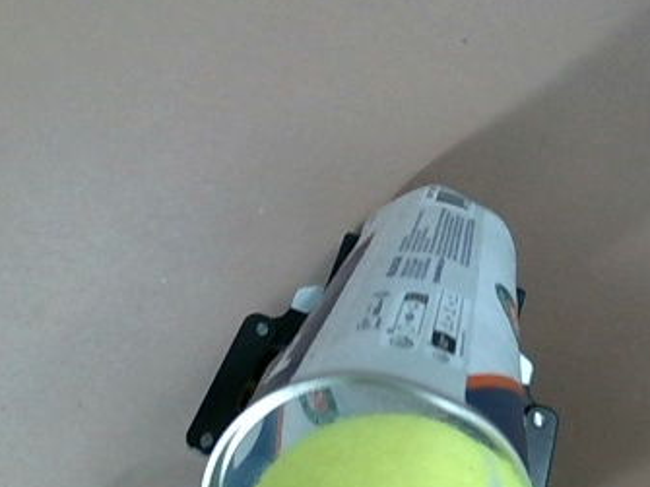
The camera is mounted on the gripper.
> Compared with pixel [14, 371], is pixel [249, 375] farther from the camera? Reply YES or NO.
NO
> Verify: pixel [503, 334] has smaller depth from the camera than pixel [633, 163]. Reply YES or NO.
YES
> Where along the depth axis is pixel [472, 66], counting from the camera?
32.9 centimeters
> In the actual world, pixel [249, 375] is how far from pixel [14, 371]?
18.0 centimeters
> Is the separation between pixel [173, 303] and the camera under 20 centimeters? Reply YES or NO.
NO
